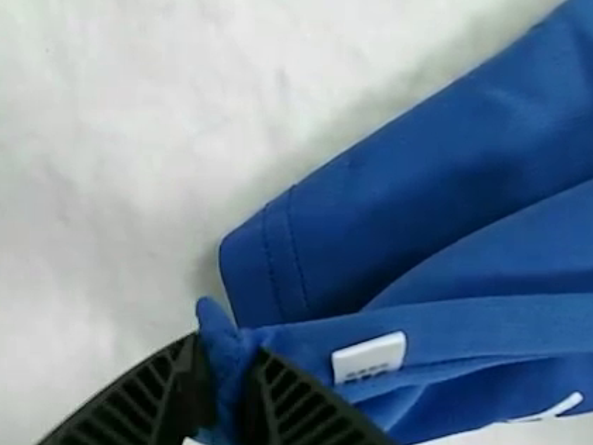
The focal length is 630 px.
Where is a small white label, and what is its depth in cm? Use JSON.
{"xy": [366, 356], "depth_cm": 14.0}
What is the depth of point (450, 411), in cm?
16.5
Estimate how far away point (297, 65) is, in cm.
16.6
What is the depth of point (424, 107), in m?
0.164
